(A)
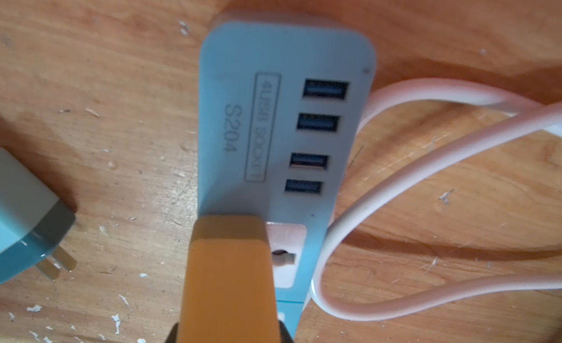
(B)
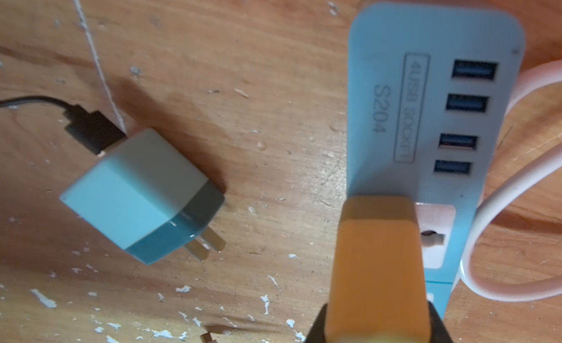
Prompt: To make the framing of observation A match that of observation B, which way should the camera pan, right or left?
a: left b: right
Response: a

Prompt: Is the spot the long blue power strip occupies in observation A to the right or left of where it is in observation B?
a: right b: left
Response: b

